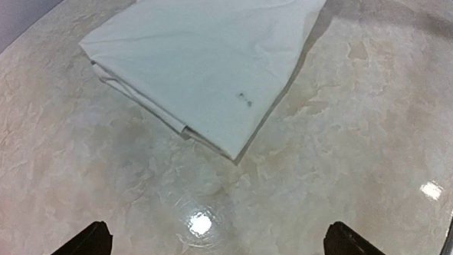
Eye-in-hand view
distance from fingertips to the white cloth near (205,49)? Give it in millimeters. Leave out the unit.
249
